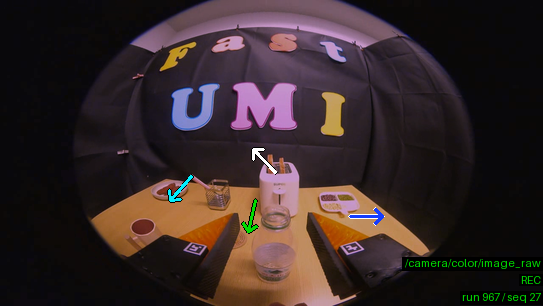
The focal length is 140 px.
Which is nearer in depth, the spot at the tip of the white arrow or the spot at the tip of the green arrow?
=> It's the spot at the tip of the green arrow.
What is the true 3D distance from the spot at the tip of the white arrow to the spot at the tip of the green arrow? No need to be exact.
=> I get 460 millimetres.
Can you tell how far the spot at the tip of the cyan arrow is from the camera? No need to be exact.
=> I'd estimate 457 millimetres.
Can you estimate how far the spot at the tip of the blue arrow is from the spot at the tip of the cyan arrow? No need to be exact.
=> Just about 838 millimetres.
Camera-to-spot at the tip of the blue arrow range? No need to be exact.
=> The camera is 328 millimetres from the spot at the tip of the blue arrow.
